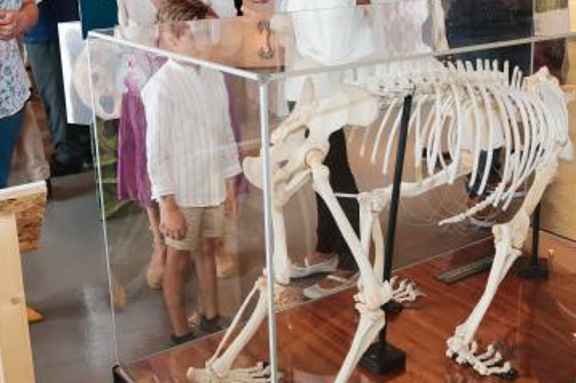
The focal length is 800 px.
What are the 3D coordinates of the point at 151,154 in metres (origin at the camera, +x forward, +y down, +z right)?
(1.95, -0.09, -0.33)

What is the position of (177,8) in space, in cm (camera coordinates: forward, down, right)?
(238, -55, -33)

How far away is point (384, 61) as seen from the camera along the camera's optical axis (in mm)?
1627

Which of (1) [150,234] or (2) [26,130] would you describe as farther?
(2) [26,130]

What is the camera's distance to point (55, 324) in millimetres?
3321

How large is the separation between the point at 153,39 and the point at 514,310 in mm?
1601

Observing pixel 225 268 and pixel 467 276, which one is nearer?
pixel 225 268

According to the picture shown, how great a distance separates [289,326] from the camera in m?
1.81

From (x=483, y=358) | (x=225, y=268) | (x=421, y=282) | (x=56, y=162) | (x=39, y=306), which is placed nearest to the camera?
(x=225, y=268)

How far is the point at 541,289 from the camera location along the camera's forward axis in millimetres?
2906

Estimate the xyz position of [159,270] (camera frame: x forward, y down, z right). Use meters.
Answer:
(2.14, 0.20, -0.34)

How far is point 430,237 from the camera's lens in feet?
10.6

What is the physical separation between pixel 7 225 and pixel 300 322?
0.74 metres

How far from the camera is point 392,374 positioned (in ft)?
7.78

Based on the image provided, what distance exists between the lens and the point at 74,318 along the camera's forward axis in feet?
11.1

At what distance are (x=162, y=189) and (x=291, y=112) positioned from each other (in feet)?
1.35

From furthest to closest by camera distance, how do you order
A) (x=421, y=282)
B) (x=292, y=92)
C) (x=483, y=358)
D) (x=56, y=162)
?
1. (x=56, y=162)
2. (x=421, y=282)
3. (x=483, y=358)
4. (x=292, y=92)

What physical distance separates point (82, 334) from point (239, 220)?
5.41ft

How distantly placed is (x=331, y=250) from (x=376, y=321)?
0.34 meters

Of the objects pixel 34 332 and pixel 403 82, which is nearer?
pixel 403 82

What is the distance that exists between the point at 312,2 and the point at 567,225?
201cm

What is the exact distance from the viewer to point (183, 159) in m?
1.88

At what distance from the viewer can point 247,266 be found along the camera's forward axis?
1.89 metres
